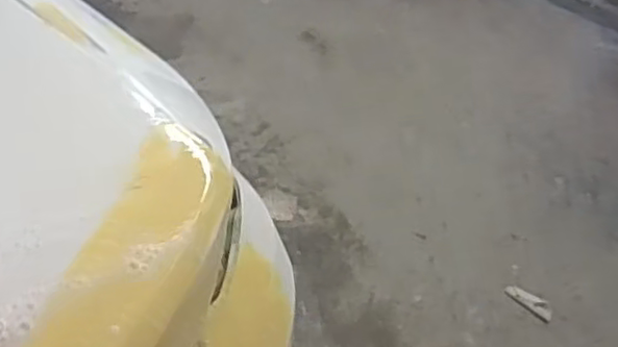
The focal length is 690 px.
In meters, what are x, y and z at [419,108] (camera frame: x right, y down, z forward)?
(0.362, -0.215, 2.296)

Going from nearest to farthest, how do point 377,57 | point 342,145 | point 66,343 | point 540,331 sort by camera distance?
1. point 66,343
2. point 540,331
3. point 342,145
4. point 377,57

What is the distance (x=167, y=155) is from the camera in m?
0.532

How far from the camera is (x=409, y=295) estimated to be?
1822 millimetres

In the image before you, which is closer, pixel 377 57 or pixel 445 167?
pixel 445 167

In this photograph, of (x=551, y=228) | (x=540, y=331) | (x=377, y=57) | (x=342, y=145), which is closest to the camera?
(x=540, y=331)

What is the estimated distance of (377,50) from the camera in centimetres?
247.4

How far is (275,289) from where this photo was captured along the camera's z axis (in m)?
0.831

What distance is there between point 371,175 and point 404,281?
39.9cm

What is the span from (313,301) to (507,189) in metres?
0.727

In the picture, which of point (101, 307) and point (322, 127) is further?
point (322, 127)

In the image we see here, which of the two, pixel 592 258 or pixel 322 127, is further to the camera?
pixel 322 127

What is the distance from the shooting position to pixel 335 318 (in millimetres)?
1739

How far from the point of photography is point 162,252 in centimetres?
46.0

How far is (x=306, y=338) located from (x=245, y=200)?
0.909 metres

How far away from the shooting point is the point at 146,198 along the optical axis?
1.630ft

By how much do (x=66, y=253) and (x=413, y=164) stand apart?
1.777 meters

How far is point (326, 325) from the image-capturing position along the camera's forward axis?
67.61 inches

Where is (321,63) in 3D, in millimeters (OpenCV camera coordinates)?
(40, -373, 2309)

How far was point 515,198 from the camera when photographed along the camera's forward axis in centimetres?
208.3

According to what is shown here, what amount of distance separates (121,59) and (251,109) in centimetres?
169.5

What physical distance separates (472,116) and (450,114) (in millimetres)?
70

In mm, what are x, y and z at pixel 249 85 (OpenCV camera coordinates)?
(-213, -313, 2432)
